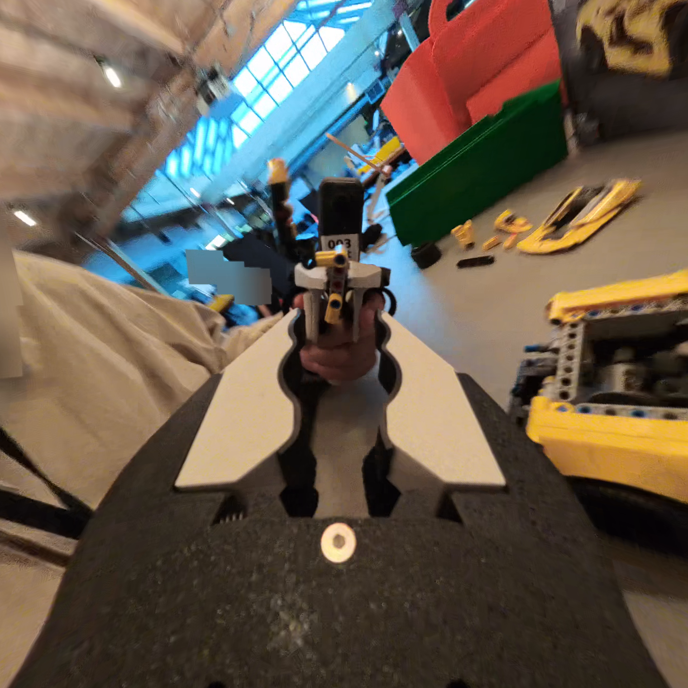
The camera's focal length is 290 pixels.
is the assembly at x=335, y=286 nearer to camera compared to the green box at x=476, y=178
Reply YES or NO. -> YES
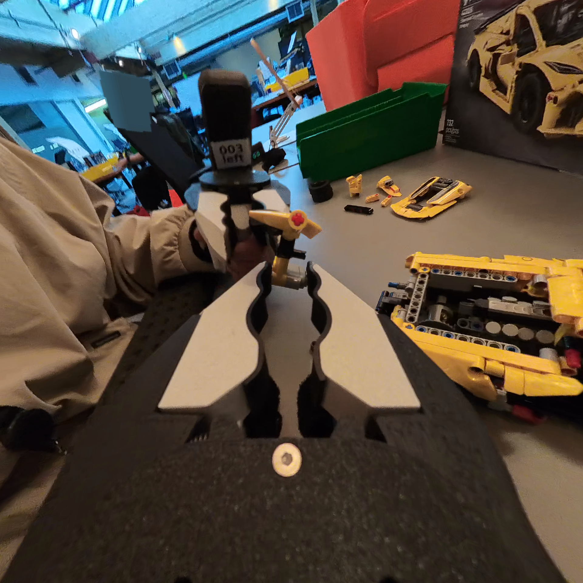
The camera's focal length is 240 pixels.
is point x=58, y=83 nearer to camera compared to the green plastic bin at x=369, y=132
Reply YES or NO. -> NO
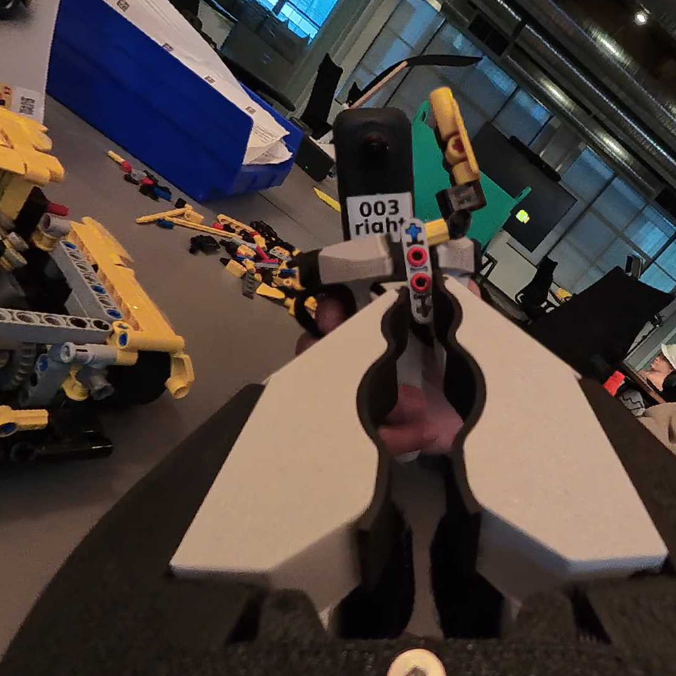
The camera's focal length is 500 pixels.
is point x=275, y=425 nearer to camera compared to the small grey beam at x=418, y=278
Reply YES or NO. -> YES
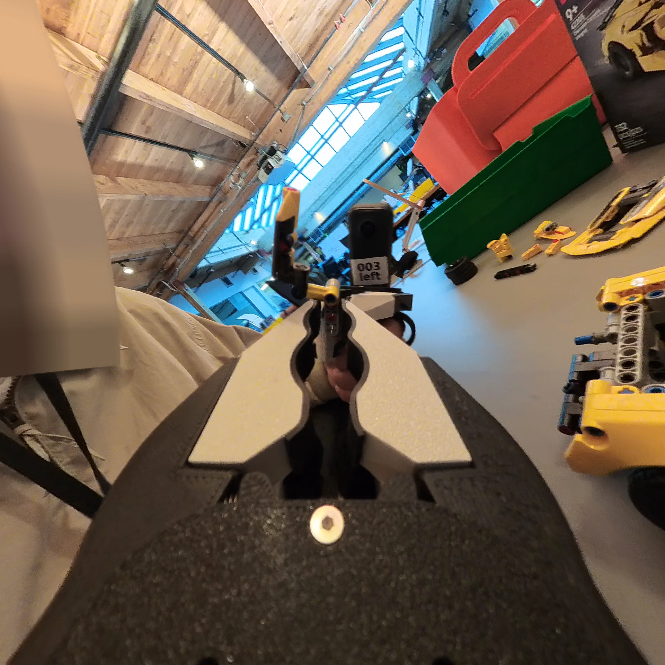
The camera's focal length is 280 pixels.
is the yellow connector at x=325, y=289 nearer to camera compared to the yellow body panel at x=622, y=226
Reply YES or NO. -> YES
